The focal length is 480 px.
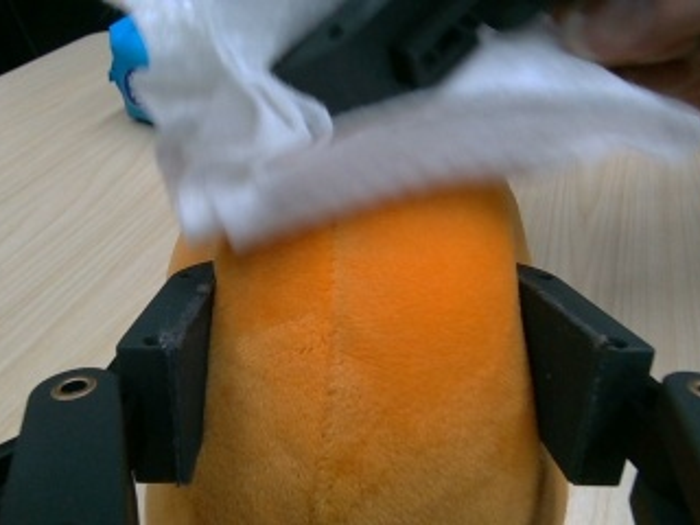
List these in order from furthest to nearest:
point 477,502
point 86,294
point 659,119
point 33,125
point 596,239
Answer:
1. point 33,125
2. point 596,239
3. point 86,294
4. point 659,119
5. point 477,502

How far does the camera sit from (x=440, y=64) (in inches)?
3.56

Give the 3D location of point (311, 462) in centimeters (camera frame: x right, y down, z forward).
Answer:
(-0.6, 2.9, 6.9)

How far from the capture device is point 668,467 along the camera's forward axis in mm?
66

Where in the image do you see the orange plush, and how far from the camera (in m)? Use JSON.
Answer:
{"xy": [368, 285], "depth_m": 0.075}

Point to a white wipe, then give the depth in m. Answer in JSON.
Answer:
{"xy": [289, 143], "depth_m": 0.084}

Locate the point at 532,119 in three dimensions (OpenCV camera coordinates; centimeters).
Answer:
(3.5, -2.7, 9.3)

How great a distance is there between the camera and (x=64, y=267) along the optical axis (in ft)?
0.798

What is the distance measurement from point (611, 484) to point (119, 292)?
0.219m

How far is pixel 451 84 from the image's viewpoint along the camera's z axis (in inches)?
3.66

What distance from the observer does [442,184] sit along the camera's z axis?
3.92 inches

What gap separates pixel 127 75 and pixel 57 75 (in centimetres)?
17.6

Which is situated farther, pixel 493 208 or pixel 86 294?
pixel 86 294

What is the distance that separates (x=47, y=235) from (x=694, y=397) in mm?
299

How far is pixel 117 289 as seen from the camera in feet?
0.755

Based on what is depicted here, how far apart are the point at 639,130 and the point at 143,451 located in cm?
10.8

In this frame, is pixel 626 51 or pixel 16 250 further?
pixel 16 250

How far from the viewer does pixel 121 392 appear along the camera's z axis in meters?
0.063

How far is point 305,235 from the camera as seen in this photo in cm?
9.4
